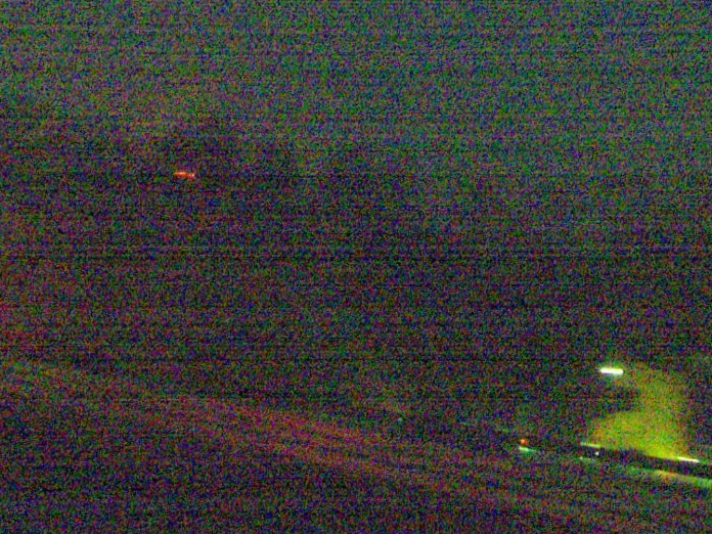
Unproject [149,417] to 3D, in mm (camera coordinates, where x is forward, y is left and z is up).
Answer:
(7891, 1596, -1135)

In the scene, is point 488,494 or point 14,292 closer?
point 488,494

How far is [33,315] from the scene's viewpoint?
50.3m

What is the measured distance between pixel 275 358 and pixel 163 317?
5731 millimetres

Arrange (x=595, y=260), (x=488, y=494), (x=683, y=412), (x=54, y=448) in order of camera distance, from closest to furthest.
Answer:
(x=488, y=494) < (x=54, y=448) < (x=683, y=412) < (x=595, y=260)

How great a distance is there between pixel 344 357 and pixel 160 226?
12158 mm

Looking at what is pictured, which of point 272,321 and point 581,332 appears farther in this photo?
point 272,321

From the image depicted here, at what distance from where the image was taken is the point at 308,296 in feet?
153

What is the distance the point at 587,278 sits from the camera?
4952 cm

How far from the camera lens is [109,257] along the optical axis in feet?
176

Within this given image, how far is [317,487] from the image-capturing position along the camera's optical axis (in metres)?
8.40

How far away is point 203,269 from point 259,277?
3339mm

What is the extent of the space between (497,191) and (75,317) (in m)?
21.3

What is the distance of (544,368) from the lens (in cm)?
4629

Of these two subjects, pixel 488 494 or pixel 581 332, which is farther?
pixel 581 332

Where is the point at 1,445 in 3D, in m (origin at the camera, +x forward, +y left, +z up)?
(8.55, 2.97, -1.45)

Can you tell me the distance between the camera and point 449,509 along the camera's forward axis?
843 centimetres

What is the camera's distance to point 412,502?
25.3 feet

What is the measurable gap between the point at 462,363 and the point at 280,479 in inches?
1548

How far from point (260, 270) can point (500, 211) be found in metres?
12.1

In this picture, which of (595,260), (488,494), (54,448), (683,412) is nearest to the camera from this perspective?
(488,494)

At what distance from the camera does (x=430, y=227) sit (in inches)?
1883

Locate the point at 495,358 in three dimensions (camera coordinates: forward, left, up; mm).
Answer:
(47809, -6678, -4201)
